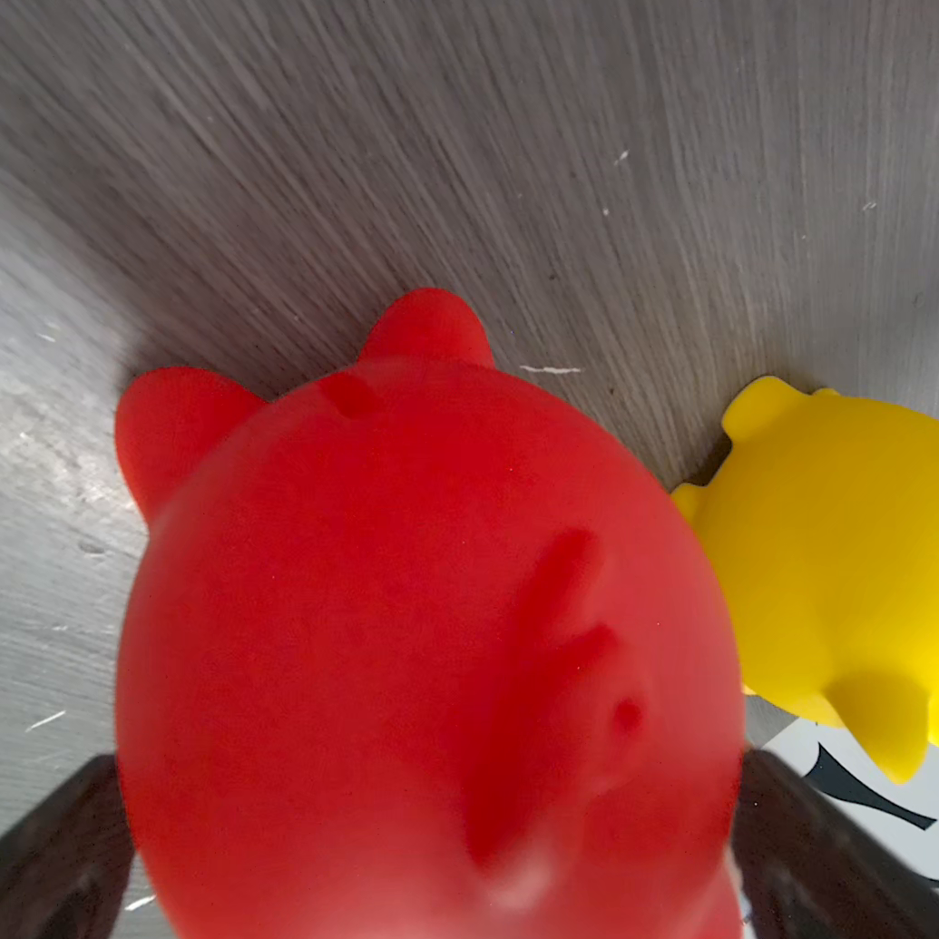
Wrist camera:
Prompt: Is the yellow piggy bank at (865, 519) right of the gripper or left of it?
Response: Right.

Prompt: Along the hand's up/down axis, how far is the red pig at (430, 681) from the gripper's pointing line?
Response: Up by 0.033 m.

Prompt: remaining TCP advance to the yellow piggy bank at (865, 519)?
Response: 0.097 m.

